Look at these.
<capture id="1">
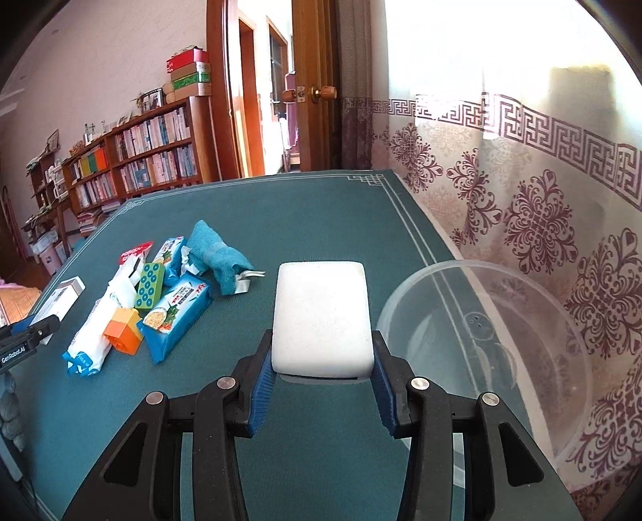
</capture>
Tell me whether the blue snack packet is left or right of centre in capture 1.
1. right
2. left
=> 2.
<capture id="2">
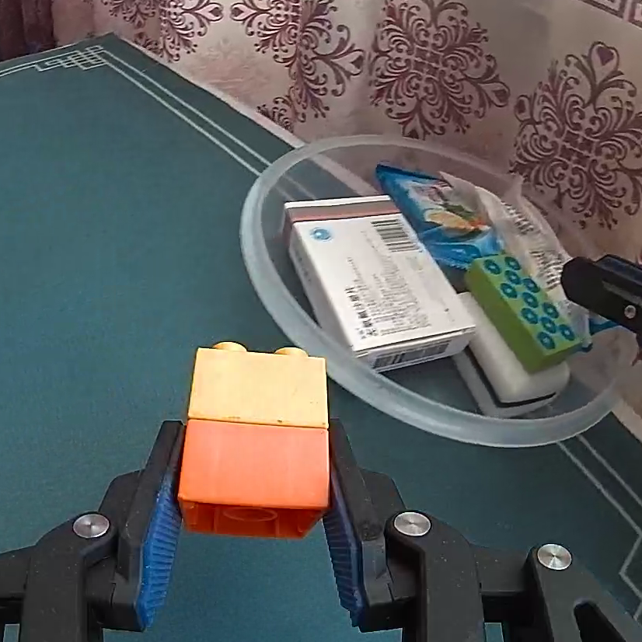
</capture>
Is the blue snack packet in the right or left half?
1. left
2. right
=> 2.
